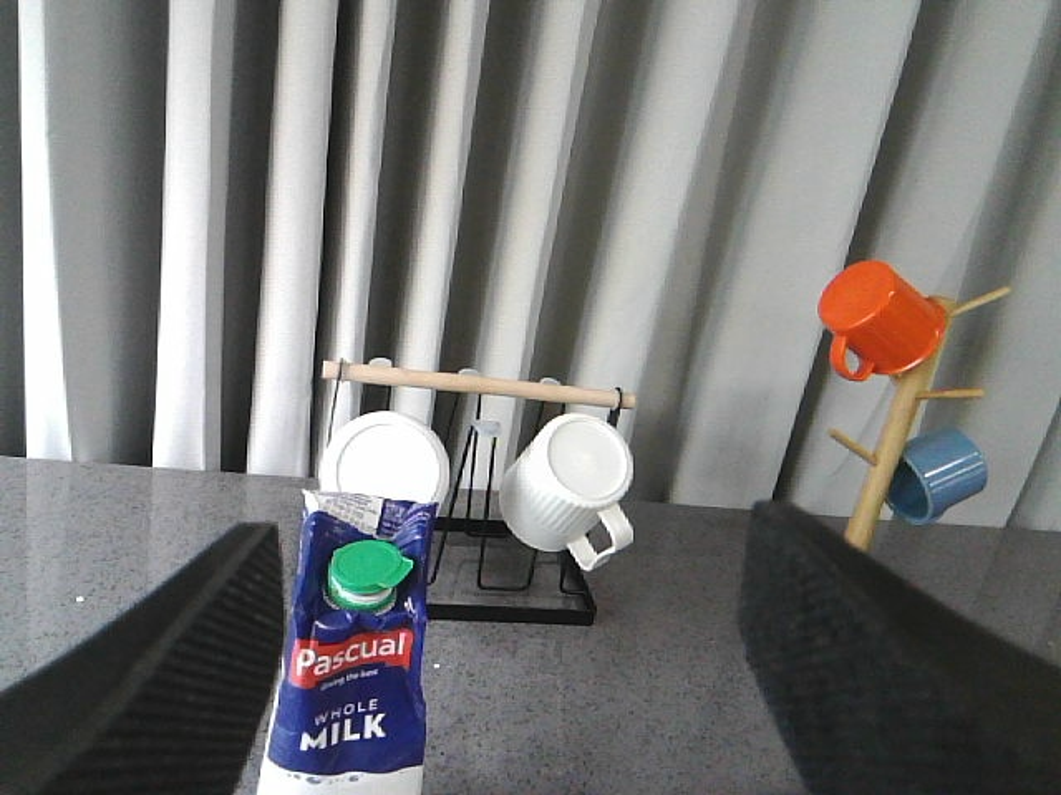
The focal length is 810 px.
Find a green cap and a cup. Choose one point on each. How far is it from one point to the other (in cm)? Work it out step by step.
Green cap: at (367, 570), depth ≈ 34.7 cm
Cup: at (566, 484), depth ≈ 58.7 cm
Difference across the image ≈ 9.5 cm
Depth difference = 58.7 - 34.7 = 24.0 cm
Straight-line distance = √(difference across the image² + depth difference²) = √(9.5² + 24.0²) = 25.8 cm
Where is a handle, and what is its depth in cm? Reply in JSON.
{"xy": [614, 520], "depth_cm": 59.2}
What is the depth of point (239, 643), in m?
0.094
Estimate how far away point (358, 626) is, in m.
0.342
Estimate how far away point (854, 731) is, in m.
0.083
